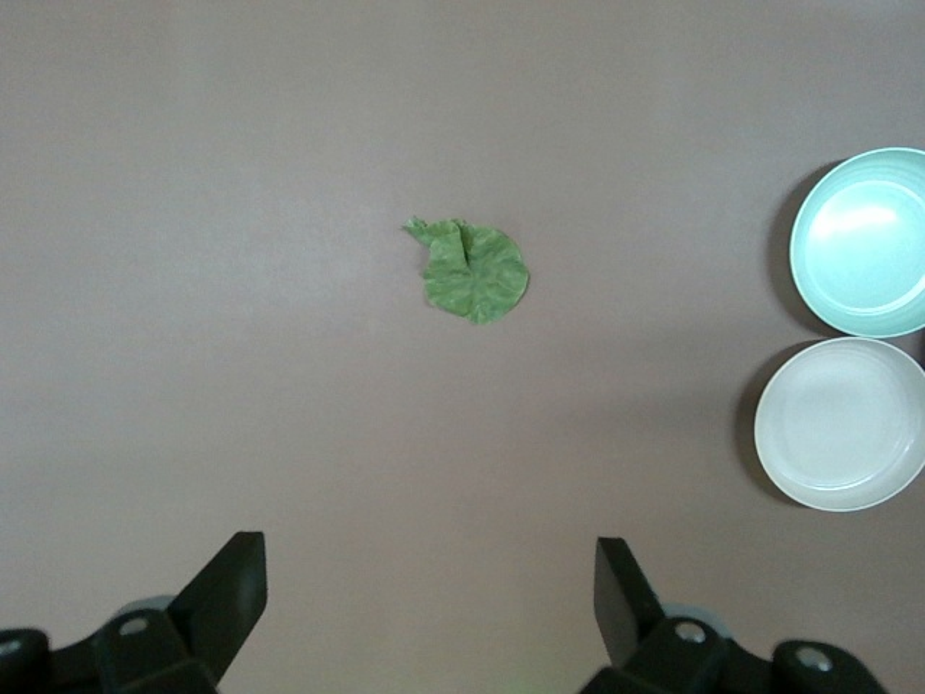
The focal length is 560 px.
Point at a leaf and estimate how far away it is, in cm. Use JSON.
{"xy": [471, 272], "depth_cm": 62.3}
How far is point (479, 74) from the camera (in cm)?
60.4
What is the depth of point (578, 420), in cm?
64.8
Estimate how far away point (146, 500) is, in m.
0.68
